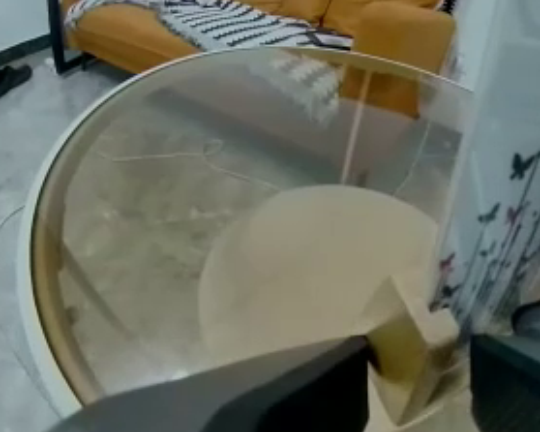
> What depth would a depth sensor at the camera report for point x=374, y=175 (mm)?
approximately 585 mm
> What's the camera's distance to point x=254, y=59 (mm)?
approximately 424 mm
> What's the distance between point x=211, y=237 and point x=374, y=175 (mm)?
approximately 339 mm
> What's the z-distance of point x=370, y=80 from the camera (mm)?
approximately 470 mm
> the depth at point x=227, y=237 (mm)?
approximately 489 mm
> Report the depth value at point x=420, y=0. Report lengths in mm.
approximately 650 mm
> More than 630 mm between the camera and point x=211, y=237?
no
